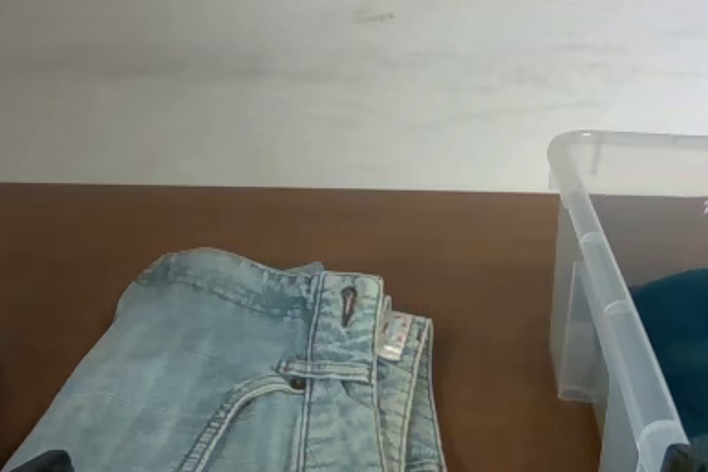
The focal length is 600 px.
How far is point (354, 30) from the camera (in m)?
0.558
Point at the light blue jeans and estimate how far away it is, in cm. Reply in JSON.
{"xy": [238, 423], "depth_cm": 29.5}
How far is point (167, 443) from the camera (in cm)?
28.0
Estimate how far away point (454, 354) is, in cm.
39.4
